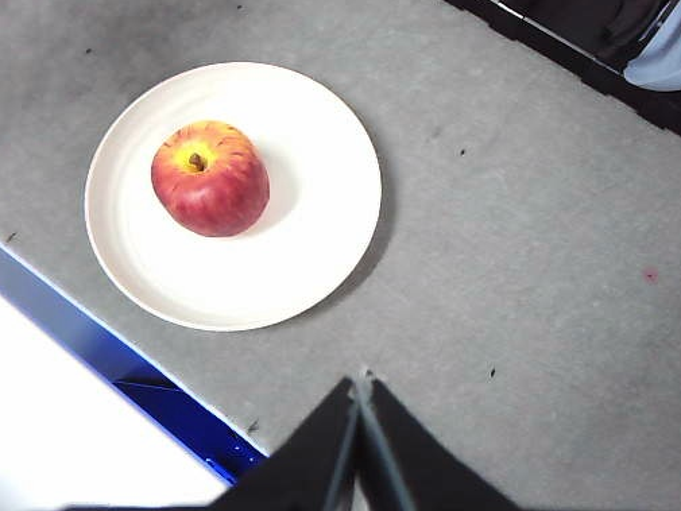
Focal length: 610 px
Estimate the distance between the camera and the grey table @ (533, 290). [inches] A rough figure will do. Number only.

17

Which is closer to the camera if you compare the yellow plate @ (309, 240) and the apple @ (208, 178)?

apple

Which one is less deep in the scene, the plate rack @ (560, 12) or the spot at (536, 387)?

spot at (536, 387)

Find the real distance, not the image one, between the spot at (561, 216) and the apple @ (208, 178). [inches] A rough figure will do. Number only.

10

What's the distance from my viewpoint to the spot at (561, 216) in inches? A rough figure will do. Number only.

17

